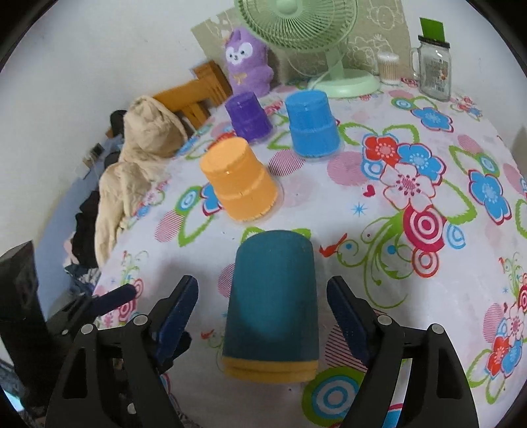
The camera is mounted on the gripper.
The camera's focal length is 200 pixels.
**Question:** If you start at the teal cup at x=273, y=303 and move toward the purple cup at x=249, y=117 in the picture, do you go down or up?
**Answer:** up

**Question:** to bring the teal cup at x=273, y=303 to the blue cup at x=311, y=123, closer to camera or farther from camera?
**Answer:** farther

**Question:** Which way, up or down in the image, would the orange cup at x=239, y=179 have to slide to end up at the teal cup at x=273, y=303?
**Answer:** down

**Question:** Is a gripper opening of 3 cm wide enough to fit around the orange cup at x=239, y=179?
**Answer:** no

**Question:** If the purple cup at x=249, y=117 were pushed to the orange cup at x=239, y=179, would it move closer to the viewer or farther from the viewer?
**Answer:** closer

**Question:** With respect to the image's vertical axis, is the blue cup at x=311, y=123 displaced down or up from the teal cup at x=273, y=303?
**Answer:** up

